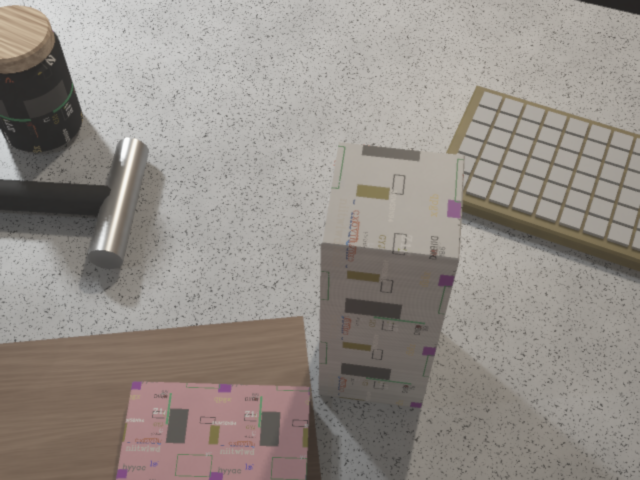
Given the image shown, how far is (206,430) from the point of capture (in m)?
0.57

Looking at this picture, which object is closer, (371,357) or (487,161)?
(371,357)

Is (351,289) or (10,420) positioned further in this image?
(10,420)

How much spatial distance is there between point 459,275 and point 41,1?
49.0 centimetres

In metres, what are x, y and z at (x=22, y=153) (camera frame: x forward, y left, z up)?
(0.731, 0.252, 0.073)

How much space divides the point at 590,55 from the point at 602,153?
0.444ft

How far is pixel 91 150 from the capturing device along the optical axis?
2.406ft

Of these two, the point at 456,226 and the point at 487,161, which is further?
the point at 487,161

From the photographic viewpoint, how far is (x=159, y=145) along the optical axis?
737 mm

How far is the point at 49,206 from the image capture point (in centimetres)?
67.8

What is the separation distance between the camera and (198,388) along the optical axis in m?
0.59

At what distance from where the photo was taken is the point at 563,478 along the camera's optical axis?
576 millimetres

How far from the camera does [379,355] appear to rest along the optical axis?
546 millimetres

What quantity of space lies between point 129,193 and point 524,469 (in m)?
0.36

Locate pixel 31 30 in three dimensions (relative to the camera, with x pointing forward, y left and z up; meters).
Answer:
(0.660, 0.220, 0.160)

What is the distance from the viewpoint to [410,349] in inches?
21.00

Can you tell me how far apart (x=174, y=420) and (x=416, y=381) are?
0.16 metres
